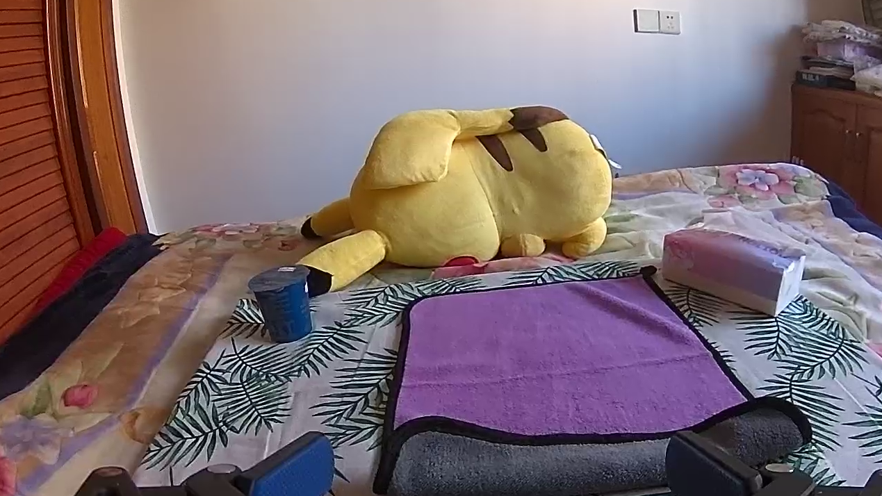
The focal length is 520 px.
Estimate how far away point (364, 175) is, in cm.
64.8
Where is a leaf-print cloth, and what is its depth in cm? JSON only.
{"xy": [242, 392], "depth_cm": 43.0}
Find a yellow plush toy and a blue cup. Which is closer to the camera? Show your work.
Yellow plush toy: at (485, 183), depth ≈ 70.2 cm
Blue cup: at (283, 305), depth ≈ 49.1 cm
Compare the depths: 49.1 < 70.2
Closer: blue cup
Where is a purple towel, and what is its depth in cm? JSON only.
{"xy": [554, 357], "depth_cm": 45.1}
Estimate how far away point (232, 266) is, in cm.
73.1
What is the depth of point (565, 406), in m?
0.388
